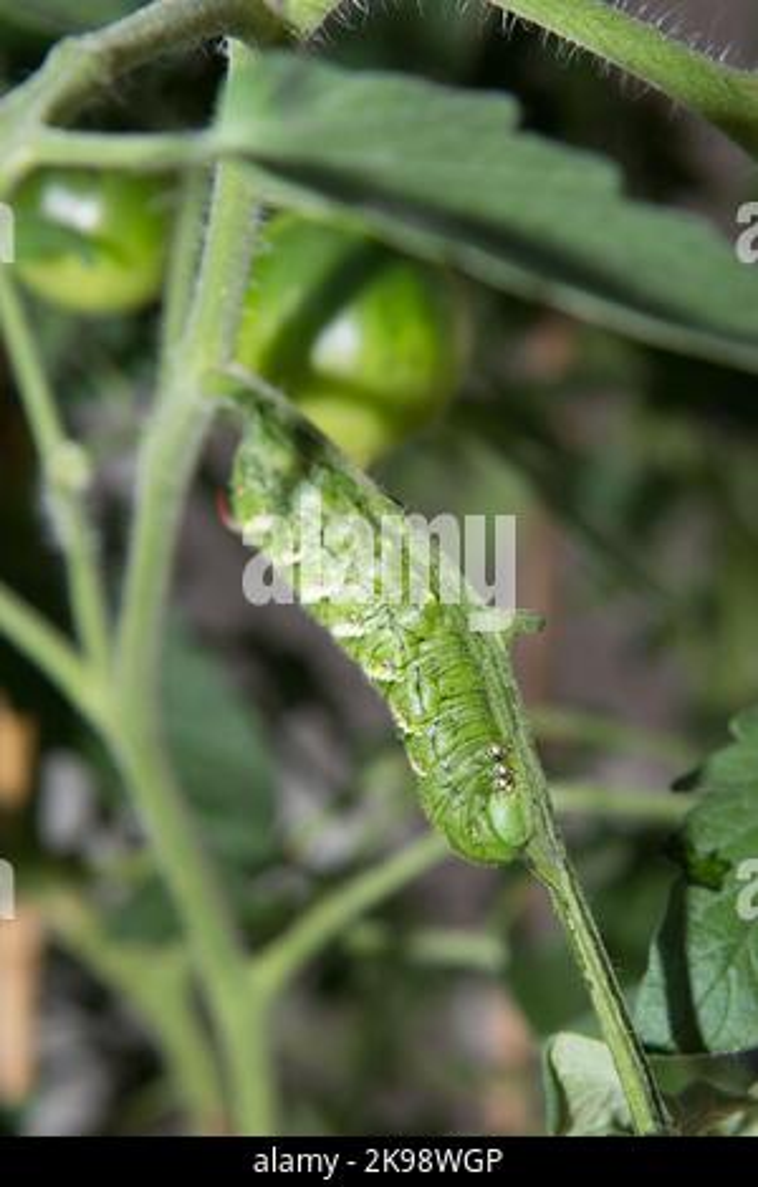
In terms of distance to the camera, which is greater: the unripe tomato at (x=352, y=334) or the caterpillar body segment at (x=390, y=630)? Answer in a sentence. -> Between the unripe tomato at (x=352, y=334) and the caterpillar body segment at (x=390, y=630), the more distant from the lens is the unripe tomato.
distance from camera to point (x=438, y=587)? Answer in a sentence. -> Measured from the camera, point (x=438, y=587) is 14.0 in away.
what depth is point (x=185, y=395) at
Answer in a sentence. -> The camera is separated from point (x=185, y=395) by 15.8 in.
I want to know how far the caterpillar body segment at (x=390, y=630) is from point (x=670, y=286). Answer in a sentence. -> The caterpillar body segment at (x=390, y=630) and point (x=670, y=286) are 2.3 in apart.
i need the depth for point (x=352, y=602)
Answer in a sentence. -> The depth of point (x=352, y=602) is 14.6 in.
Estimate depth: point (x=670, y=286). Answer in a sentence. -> The distance from the camera to point (x=670, y=286) is 14.3 in.
